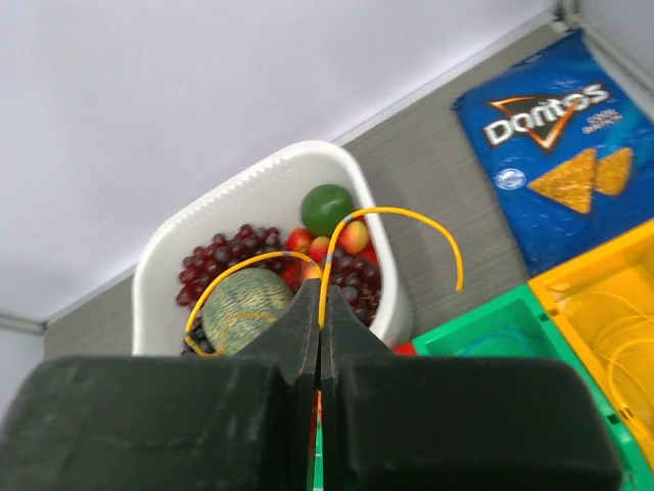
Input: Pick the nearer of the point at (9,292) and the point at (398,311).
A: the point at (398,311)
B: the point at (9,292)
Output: A: the point at (398,311)
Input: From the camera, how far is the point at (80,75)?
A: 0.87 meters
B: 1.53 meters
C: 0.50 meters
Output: C: 0.50 meters
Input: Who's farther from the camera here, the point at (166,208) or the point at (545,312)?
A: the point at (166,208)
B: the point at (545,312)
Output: A: the point at (166,208)
